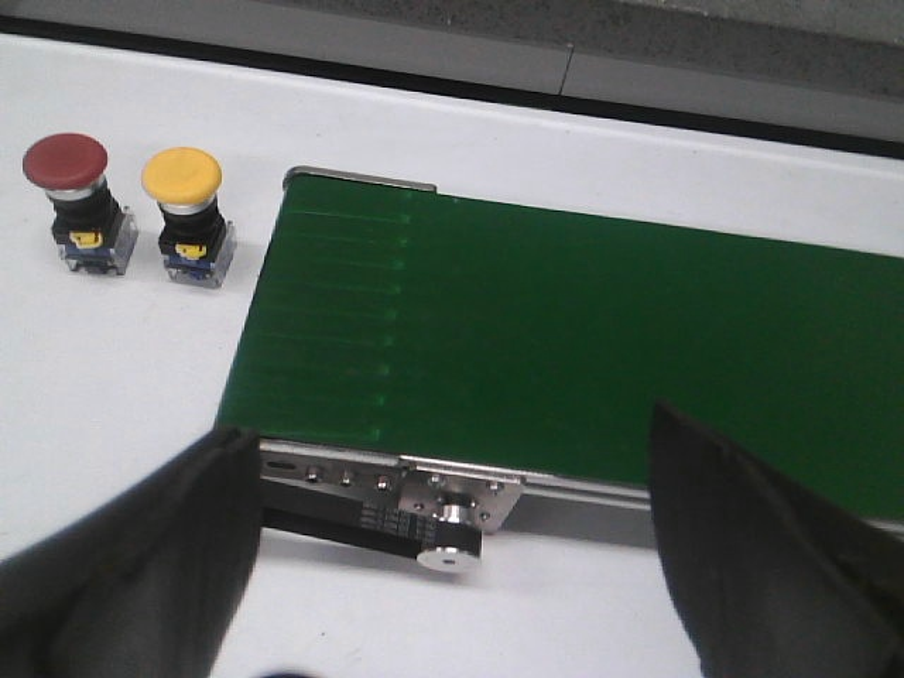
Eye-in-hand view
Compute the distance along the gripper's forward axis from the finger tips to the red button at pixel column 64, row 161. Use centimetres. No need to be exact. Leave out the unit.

25

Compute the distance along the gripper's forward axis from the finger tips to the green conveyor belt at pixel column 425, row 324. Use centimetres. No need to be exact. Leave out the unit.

20

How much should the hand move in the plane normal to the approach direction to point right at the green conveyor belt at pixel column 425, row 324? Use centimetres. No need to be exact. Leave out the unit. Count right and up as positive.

[-1, -5]

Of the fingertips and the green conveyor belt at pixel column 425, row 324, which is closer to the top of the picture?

the green conveyor belt at pixel column 425, row 324

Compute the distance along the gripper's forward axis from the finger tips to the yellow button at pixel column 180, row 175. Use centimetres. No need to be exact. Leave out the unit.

25

